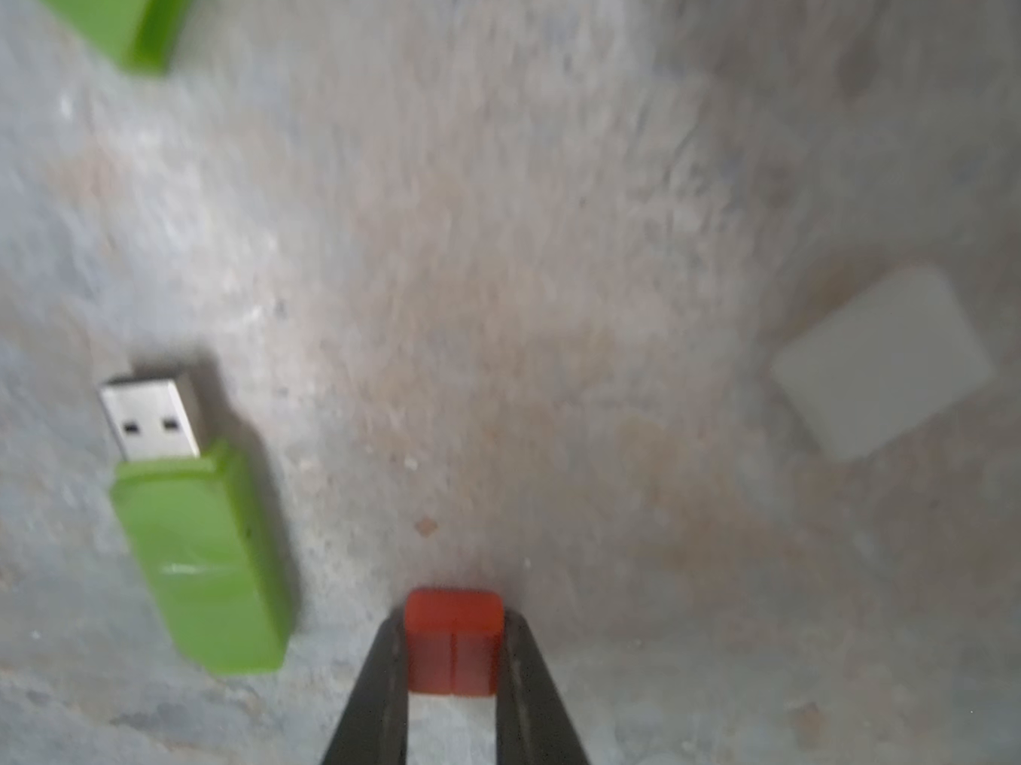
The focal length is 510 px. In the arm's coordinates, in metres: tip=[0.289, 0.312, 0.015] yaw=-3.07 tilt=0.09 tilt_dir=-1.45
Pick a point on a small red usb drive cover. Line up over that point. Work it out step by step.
Small red usb drive cover: pixel (452, 642)
Going straight down, the gripper lands at: (452, 637)
Gap right in the picture ~ 0.001 m
Gap up in the picture ~ 0.008 m
Picture right, in the arm's axes = (cos(yaw), sin(yaw)) = (cos(-3.07), sin(-3.07)) = (-0.997, -0.072)
Picture up, in the arm's axes = (-sin(yaw), cos(yaw)) = (0.072, -0.997)
Move = gap right * picture right + gap up * picture up = 0.001 * (-0.997, -0.072) + 0.008 * (0.072, -0.997) = (0.000, -0.008) m
Target = tip + move = (0.289, 0.312) + (0.000, -0.008) = (0.289, 0.304) m
Distance to move = sqrt(0.000**2 + (-0.008)**2) = 0.008 m
Lined up to begin with (within 0.02 m)? 0.008 < 0.02, so yes
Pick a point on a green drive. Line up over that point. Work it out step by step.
Green drive: pixel (192, 535)
Going straight down, the gripper lands at: (452, 637)
Gap right in the picture ~ -0.040 m
Gap up in the picture ~ 0.028 m
Picture right, in the arm's axes = (cos(yaw), sin(yaw)) = (cos(-3.07), sin(-3.07)) = (-0.997, -0.072)
Picture up, in the arm's axes = (-sin(yaw), cos(yaw)) = (0.072, -0.997)
Move = gap right * picture right + gap up * picture up = -0.040 * (-0.997, -0.072) + 0.028 * (0.072, -0.997) = (0.042, -0.025) m
Target = tip + move = (0.289, 0.312) + (0.042, -0.025) = (0.331, 0.287) m
Distance to move = sqrt(0.042**2 + (-0.025)**2) = 0.049 m
Lined up to begin with (within 0.02 m)? 0.049 >= 0.02, so no
